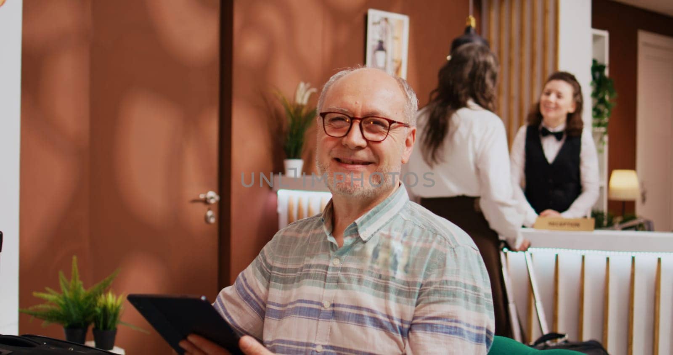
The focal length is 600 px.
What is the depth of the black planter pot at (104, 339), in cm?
228.5
